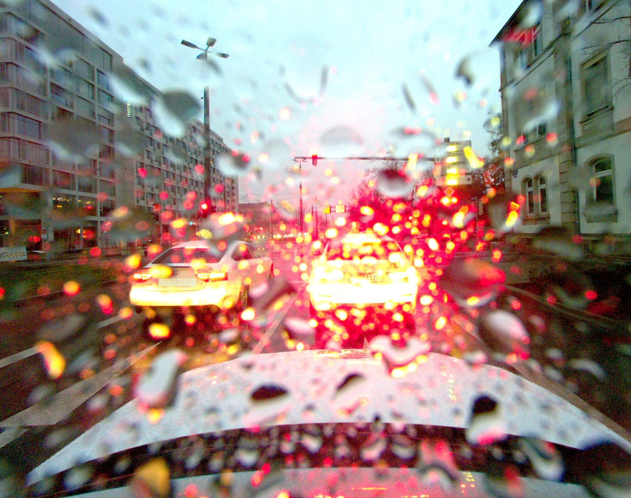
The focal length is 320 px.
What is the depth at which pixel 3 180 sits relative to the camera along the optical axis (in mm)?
42482

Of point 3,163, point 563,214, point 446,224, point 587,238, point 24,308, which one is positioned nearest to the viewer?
point 24,308

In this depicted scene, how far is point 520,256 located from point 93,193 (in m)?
61.6

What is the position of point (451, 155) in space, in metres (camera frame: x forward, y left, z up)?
(15.43, -6.88, 4.67)

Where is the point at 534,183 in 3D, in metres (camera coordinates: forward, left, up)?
(14.83, -10.79, 3.20)

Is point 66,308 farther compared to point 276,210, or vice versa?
point 276,210

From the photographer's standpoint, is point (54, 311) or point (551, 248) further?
point (551, 248)

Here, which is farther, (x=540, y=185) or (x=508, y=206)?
(x=508, y=206)

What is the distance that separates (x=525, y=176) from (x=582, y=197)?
13.2 ft

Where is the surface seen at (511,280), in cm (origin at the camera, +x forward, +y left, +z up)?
(825, -524, -83)

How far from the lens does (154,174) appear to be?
67520 mm

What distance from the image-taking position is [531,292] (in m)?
6.86

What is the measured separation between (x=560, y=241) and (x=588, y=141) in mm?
4204

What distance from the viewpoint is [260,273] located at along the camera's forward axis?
745 cm

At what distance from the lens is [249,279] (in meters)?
6.41

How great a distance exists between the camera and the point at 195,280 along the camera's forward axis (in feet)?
17.8

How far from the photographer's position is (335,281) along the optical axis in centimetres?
500

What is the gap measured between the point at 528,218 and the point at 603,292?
1180cm

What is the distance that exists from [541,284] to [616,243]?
264 inches

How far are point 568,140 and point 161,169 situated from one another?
73169 millimetres

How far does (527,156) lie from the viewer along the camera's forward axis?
1516 cm

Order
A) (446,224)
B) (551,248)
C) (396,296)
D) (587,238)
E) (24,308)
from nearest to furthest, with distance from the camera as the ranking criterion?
1. (396,296)
2. (24,308)
3. (587,238)
4. (551,248)
5. (446,224)

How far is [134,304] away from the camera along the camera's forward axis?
5548 millimetres
